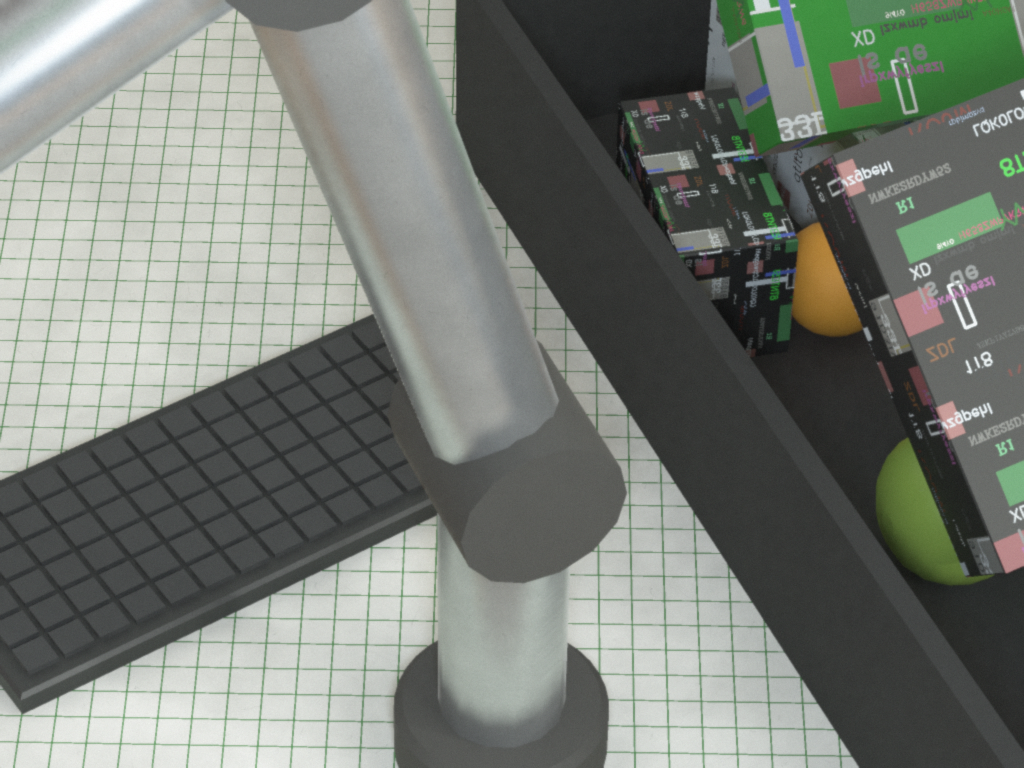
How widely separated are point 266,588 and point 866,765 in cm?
29.7

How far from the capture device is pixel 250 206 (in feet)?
5.96

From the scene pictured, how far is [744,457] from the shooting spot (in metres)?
1.57

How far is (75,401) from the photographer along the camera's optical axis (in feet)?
5.61

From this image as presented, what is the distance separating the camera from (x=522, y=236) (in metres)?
1.79

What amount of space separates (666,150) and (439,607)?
1.155 ft

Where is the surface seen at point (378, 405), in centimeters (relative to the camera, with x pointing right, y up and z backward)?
(-6.7, -1.1, -168.5)

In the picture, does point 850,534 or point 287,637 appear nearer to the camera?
point 850,534

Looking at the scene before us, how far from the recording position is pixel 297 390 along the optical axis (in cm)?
169.2

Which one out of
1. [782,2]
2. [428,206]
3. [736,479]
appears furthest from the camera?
[782,2]

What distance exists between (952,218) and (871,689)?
21.4 centimetres

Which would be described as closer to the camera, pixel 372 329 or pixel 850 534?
pixel 850 534

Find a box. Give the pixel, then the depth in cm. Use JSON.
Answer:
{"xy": [715, 207], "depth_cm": 170.0}

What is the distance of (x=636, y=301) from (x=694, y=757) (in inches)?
9.34

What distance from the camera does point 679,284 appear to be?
1.60 m

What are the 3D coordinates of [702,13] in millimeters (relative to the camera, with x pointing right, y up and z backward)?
(104, 203, -1851)

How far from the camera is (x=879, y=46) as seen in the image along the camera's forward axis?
1720 mm

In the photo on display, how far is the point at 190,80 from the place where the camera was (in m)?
1.89
